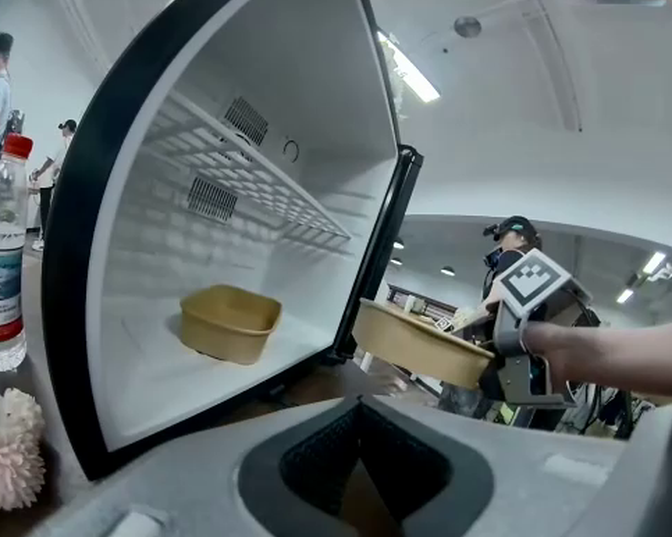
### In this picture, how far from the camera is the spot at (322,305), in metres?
0.43 metres.

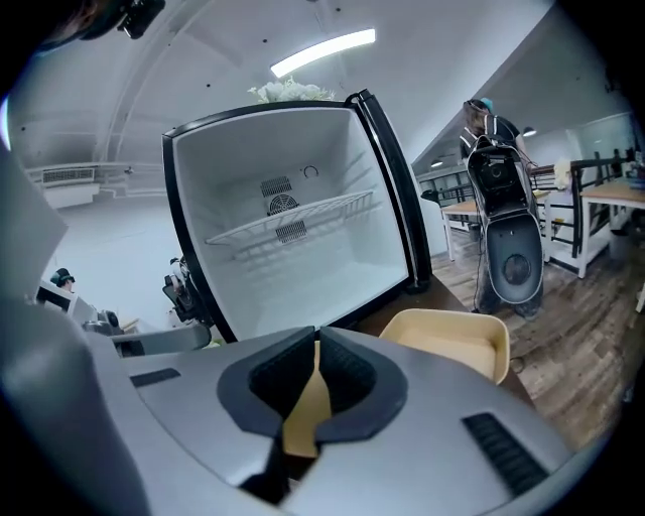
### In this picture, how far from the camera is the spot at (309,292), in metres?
0.42 metres.

